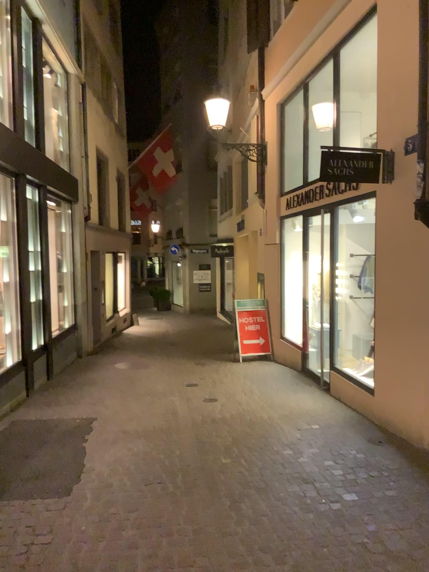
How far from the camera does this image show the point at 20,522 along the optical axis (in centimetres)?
306

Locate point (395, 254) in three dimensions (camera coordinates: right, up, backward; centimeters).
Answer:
(176, 24, -461)

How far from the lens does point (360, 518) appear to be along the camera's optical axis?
3.04 metres

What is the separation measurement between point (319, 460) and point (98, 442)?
6.73 ft

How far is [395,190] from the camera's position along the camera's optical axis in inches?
178

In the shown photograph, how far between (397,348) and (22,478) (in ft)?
11.6

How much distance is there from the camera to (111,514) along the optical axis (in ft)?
10.4

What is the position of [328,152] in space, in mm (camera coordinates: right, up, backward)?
(1091, 1214, -4512)

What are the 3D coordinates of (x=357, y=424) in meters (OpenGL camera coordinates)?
(1.50, -1.51, -4.95)

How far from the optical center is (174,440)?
459 centimetres

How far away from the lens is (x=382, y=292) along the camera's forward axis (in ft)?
15.6

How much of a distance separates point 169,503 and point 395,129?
12.3 feet

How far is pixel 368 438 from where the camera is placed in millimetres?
4562

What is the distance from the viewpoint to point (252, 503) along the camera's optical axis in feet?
10.8

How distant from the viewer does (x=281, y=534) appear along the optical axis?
2891mm

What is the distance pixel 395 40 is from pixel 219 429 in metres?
4.11
